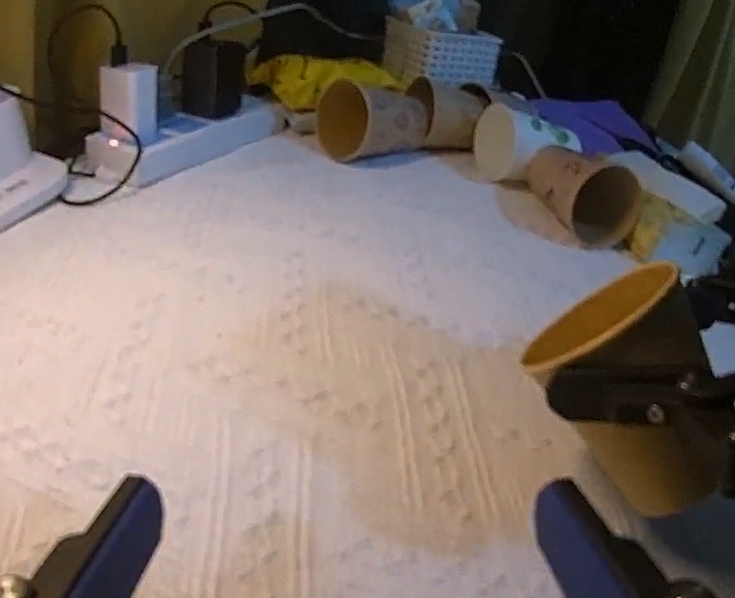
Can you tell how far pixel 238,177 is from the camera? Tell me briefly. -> Roughly 15.3 inches from the viewpoint.
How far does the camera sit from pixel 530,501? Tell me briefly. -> I'd say 7.7 inches.
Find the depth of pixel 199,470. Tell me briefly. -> Approximately 7.1 inches.
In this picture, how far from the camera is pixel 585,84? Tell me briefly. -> The camera is 40.5 inches from pixel 585,84.
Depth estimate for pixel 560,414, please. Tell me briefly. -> It's roughly 6.2 inches from the lens.
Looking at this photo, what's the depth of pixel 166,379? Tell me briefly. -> Pixel 166,379 sits about 8.4 inches away.
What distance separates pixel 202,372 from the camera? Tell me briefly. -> Roughly 8.7 inches from the viewpoint.
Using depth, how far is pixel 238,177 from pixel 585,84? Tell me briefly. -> Somewhere around 37.5 inches.
